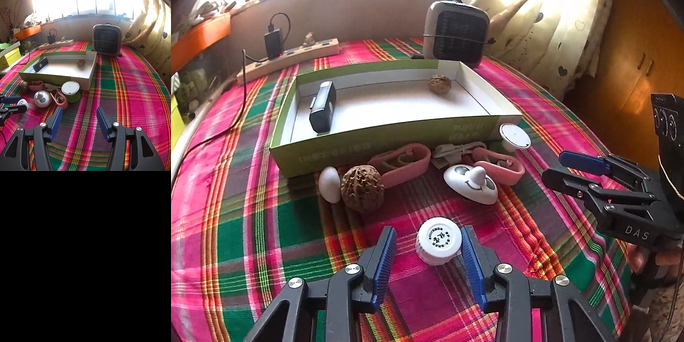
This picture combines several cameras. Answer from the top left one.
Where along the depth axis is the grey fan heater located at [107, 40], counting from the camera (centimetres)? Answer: The grey fan heater located at [107, 40] sits about 26.6 centimetres away.
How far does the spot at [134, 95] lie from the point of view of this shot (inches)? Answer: Roughly 6.6 inches from the viewpoint.
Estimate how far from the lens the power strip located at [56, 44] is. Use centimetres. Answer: About 45.7 centimetres from the camera.
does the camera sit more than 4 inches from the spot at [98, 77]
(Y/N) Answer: Y
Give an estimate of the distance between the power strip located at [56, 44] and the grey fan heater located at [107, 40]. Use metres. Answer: Approximately 0.343 metres.
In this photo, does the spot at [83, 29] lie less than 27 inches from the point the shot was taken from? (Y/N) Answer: Y
